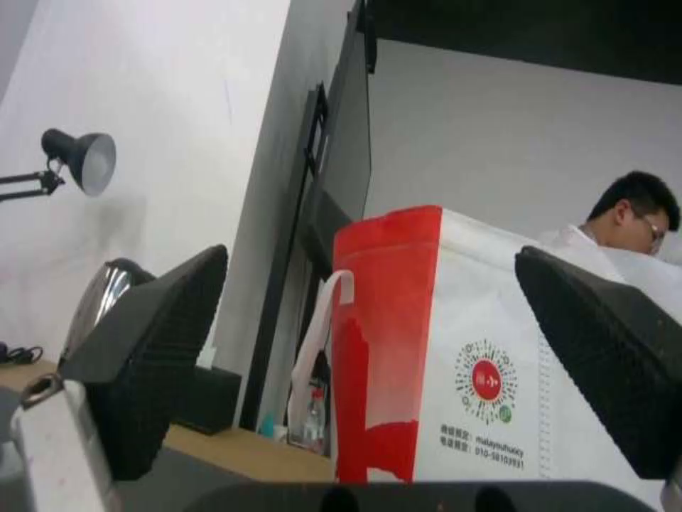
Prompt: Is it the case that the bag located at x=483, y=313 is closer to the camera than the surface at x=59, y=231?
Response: Yes

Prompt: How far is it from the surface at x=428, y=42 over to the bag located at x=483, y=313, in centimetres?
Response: 318.8 centimetres

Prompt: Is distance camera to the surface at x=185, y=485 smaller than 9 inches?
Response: No

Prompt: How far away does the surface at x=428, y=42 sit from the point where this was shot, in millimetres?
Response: 3025 millimetres

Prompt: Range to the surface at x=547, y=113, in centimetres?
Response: 289.8 centimetres

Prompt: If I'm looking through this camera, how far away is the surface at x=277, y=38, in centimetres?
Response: 98.4 centimetres

